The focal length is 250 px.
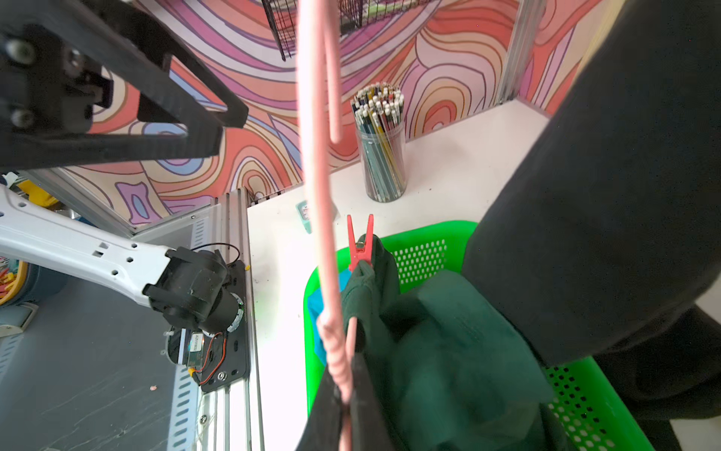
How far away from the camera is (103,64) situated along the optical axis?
98mm

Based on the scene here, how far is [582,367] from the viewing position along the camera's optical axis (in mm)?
226

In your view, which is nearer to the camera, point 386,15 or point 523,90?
point 386,15

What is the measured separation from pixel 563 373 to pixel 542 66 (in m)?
0.628

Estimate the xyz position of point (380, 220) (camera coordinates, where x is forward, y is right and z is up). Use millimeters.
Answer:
(494, 64, 9)

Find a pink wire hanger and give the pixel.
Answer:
(317,156)

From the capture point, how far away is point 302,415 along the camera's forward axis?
0.332 m

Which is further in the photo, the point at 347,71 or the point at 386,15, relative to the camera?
the point at 347,71

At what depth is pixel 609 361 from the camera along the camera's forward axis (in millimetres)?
254

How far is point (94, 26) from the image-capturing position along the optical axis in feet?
0.305

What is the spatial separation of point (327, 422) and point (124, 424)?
496 mm

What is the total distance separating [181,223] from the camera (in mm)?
601

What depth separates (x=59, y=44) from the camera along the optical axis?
0.098 m

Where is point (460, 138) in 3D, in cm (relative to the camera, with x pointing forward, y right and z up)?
(58.7, 26.1, 18.8)

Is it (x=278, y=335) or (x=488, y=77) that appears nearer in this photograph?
(x=278, y=335)

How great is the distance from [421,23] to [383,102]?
257 millimetres

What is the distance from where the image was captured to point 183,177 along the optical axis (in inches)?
22.48
